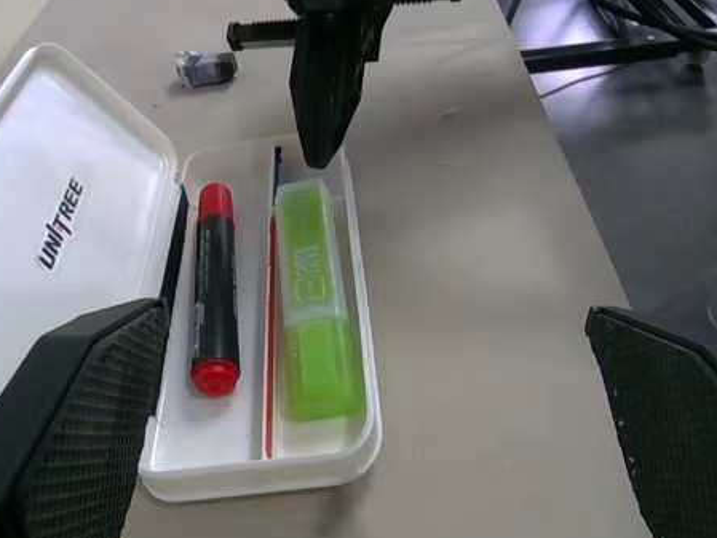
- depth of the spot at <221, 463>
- Roughly 22 centimeters from the viewpoint.
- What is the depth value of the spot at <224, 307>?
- It's about 26 centimeters away.
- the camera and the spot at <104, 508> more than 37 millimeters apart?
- yes
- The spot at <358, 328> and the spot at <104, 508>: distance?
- They're about 18 centimeters apart.
